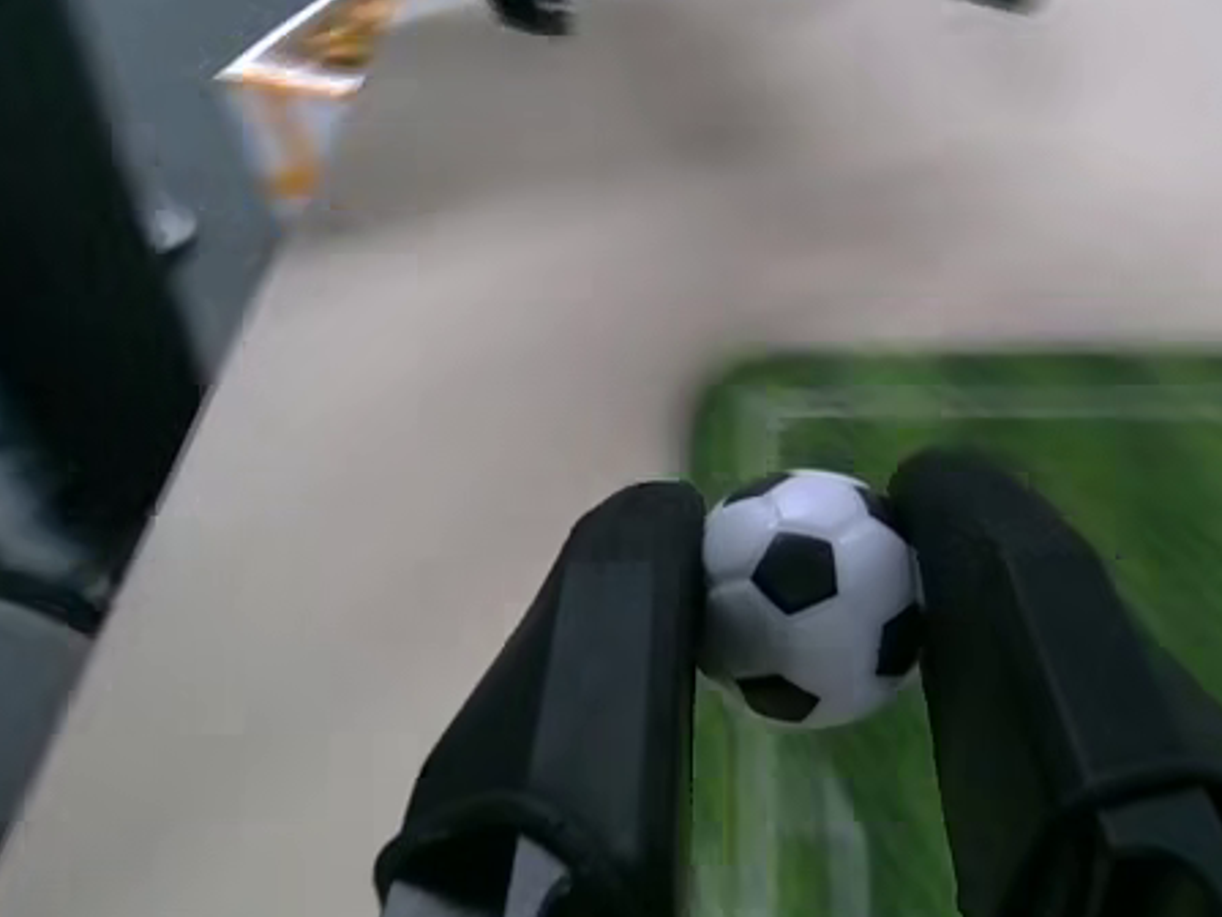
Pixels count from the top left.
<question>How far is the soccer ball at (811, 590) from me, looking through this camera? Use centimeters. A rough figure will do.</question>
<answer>9 cm from the camera.</answer>
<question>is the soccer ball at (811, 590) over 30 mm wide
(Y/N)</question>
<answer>N</answer>
